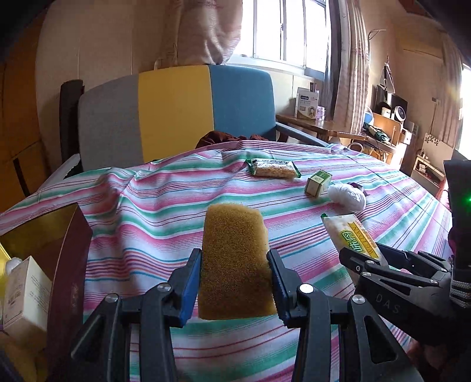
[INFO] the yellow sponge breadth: 4.0 cm
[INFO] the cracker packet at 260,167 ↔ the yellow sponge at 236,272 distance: 28.4 cm
